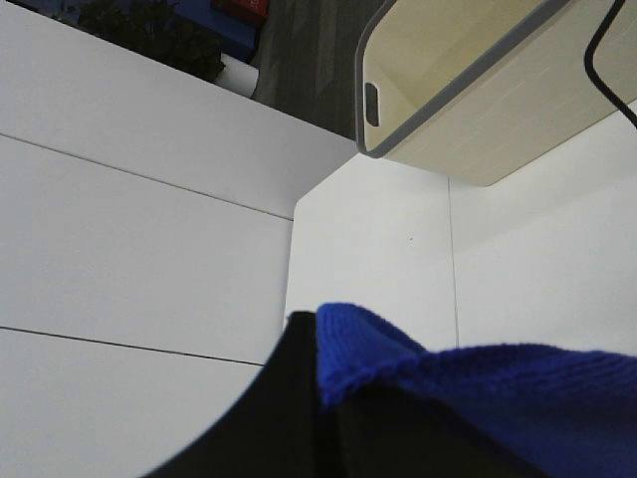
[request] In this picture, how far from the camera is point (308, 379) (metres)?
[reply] 0.085
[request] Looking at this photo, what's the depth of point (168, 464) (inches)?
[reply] 2.4
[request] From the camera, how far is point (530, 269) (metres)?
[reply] 0.636
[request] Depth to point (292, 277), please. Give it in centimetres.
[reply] 127.8
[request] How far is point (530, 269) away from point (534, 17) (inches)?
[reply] 12.6
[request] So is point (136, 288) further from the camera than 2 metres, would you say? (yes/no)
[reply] no
